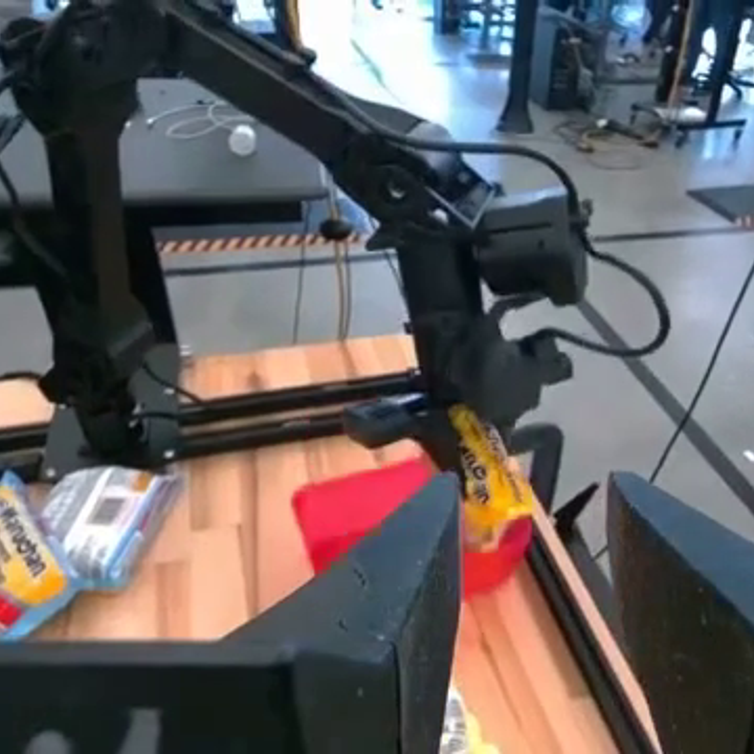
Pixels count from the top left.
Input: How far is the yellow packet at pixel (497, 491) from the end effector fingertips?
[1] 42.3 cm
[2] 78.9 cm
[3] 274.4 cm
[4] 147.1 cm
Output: 1
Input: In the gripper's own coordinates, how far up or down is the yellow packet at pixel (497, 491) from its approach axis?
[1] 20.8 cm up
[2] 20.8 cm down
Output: 2
